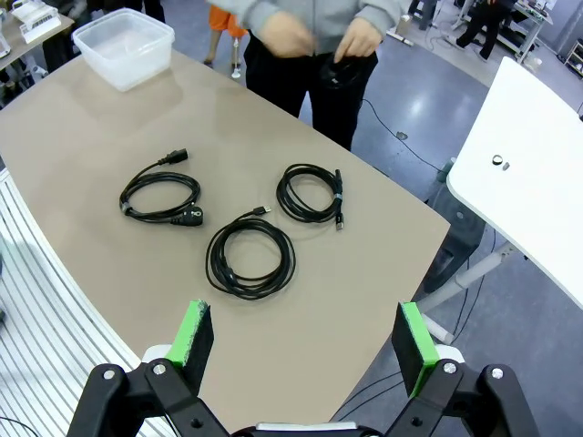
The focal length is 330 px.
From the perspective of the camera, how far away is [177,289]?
528mm

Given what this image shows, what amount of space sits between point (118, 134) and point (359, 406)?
1.382 meters

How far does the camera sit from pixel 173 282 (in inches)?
20.96

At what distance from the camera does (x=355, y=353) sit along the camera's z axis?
1.681 feet

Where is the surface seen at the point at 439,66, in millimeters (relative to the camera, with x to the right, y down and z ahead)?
(1433, -1553, 2726)

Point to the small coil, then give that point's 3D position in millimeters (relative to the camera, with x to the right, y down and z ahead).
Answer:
[309, 193], at (34, -65, 658)

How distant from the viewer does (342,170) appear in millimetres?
697

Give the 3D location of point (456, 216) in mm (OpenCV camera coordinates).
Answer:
(698, -40, 1280)

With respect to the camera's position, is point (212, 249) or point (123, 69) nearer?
point (212, 249)

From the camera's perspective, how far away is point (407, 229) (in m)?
0.644

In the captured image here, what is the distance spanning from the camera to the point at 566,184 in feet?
2.714

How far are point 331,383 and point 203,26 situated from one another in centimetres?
309.0

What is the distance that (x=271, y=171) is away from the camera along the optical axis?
2.202 ft

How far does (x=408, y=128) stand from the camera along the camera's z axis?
84.26 inches

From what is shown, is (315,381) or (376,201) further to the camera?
(376,201)

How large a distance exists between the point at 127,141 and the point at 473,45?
419.2 centimetres

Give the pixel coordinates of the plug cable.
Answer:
[161, 196]

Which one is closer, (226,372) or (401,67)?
(226,372)

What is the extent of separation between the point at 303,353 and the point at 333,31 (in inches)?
30.39
